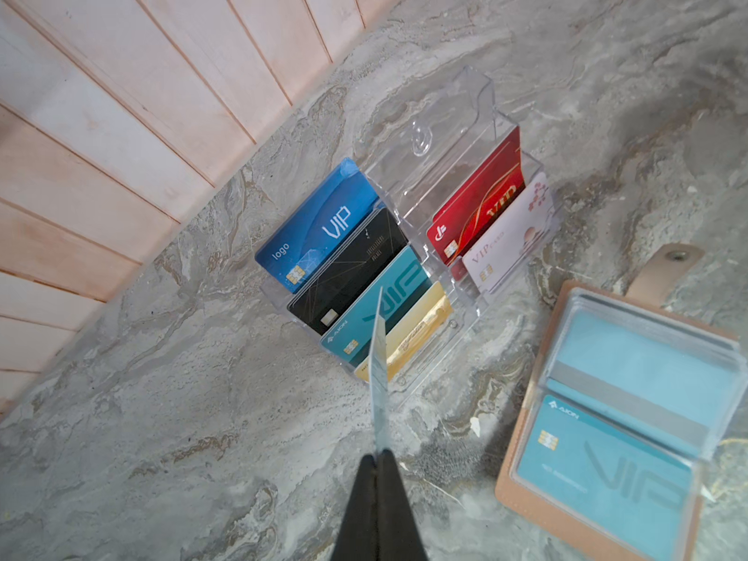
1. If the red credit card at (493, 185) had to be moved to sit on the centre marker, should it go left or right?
left
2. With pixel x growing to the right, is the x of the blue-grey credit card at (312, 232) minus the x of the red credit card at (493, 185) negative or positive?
negative
